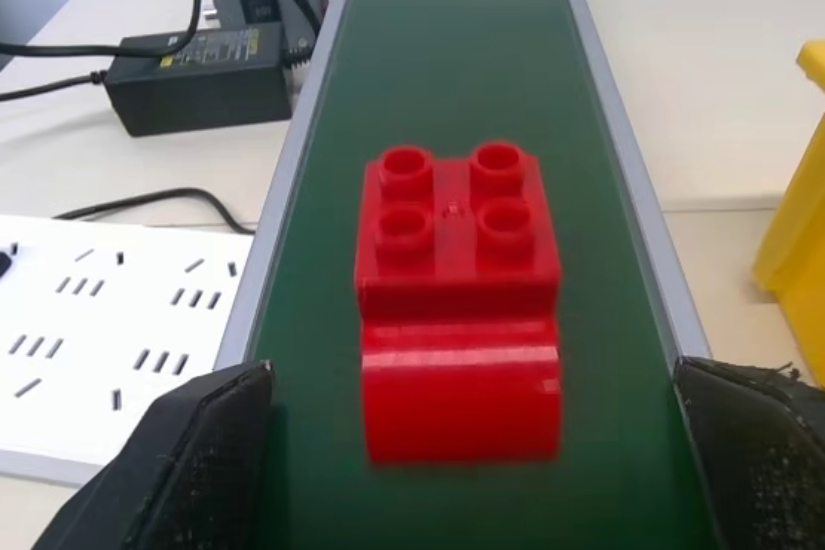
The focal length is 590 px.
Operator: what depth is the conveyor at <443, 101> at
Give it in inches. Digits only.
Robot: 6.9
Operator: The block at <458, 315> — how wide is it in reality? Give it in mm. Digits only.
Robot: 32
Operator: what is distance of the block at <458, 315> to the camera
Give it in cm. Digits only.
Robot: 9.7
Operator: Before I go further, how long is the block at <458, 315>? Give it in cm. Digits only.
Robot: 5.5
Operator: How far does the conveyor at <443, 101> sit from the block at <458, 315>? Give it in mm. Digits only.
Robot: 103
